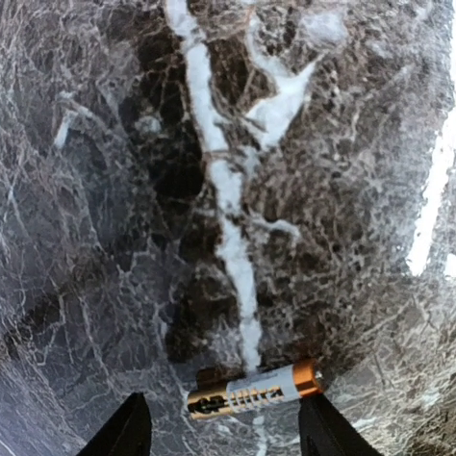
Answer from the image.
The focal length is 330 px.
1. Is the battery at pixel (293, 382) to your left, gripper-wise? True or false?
false
